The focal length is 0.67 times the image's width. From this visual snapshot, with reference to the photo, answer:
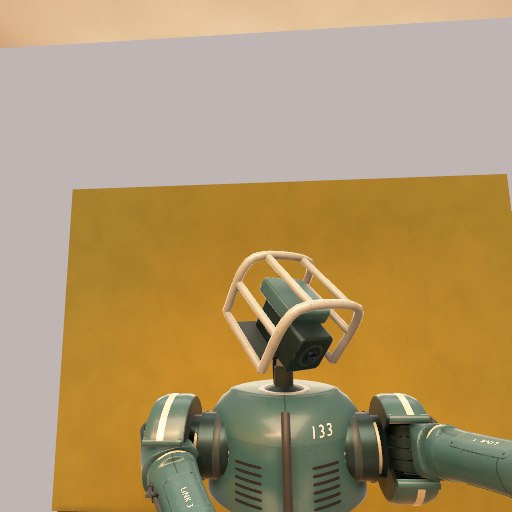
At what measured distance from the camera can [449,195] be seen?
2891 mm

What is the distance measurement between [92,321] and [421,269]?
2.730 m

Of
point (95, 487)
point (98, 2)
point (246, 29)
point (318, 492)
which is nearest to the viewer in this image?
point (318, 492)

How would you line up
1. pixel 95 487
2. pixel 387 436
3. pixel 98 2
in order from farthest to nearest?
1. pixel 95 487
2. pixel 98 2
3. pixel 387 436

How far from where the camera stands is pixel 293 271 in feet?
9.444

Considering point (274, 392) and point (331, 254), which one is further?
point (331, 254)

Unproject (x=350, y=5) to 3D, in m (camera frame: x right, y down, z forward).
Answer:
(0.319, -0.847, 1.185)

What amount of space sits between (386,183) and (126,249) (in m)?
2.269

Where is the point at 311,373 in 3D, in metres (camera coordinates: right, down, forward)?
(0.436, 0.922, 2.752)

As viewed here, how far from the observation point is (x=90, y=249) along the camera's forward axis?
301.4 cm

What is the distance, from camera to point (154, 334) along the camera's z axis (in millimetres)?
2873

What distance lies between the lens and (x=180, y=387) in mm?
2798

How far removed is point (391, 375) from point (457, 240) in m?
1.206

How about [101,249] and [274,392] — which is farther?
[101,249]

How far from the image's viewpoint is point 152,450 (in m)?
0.598

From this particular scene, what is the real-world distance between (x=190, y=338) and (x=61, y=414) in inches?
47.22

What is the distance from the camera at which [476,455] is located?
0.476 m

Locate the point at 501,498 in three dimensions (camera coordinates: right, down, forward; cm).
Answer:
(178.1, 175.9, 254.3)

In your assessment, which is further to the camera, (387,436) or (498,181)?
(498,181)

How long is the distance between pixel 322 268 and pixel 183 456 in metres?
2.391

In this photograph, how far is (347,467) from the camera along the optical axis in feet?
1.974

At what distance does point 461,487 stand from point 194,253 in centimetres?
268.2

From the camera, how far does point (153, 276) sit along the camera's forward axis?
2945 millimetres
